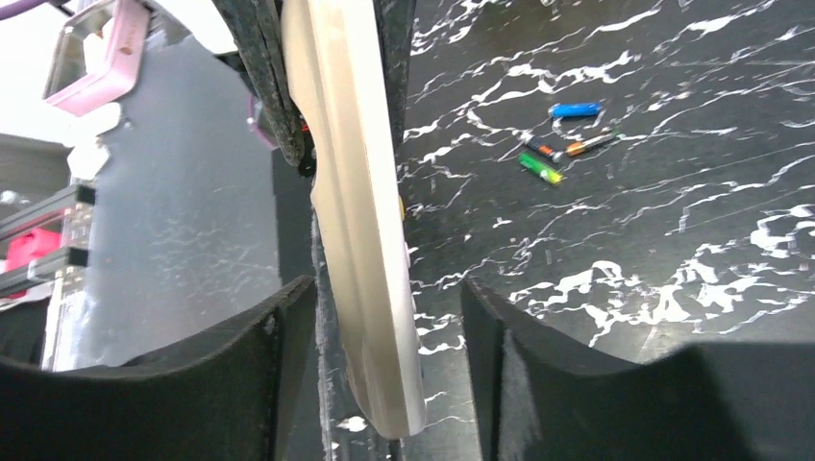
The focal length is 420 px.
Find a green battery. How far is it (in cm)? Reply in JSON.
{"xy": [528, 160], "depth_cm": 38.3}
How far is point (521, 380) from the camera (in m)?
0.07
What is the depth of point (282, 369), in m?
0.10
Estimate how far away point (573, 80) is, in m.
0.39
